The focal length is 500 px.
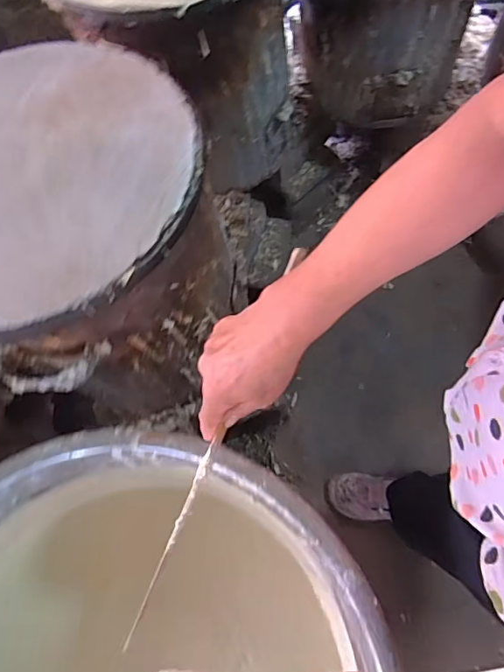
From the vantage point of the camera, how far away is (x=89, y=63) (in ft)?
1.886

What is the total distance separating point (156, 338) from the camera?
65.8 centimetres

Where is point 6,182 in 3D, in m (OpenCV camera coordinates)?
(-0.262, -0.170, 0.536)

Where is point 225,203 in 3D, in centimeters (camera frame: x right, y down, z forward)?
(-5.6, -29.8, 106.4)

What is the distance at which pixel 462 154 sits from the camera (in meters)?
0.288

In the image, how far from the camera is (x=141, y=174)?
1.738ft

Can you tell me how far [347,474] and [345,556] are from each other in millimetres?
680

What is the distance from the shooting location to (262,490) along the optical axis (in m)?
0.566

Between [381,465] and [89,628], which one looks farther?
[381,465]

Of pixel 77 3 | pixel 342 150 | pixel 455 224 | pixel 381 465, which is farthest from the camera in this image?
pixel 342 150

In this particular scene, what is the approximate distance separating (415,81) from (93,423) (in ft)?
3.219

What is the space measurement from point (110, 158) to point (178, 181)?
81 mm

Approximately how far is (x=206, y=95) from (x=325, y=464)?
0.875 meters

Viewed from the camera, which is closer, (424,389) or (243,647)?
(243,647)

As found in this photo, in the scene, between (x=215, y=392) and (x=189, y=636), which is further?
(x=189, y=636)

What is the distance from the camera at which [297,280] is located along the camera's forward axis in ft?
1.202

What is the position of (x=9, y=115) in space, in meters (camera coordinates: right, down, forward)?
(-0.275, -0.255, 0.560)

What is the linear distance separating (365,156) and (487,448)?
3.905 ft

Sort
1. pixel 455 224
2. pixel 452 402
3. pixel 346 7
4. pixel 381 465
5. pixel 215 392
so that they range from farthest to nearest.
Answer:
pixel 381 465, pixel 346 7, pixel 452 402, pixel 215 392, pixel 455 224

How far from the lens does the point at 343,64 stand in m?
0.963

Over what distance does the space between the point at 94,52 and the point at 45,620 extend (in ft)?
2.329

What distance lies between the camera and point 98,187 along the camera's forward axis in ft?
1.723

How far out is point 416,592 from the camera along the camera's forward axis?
108.7cm
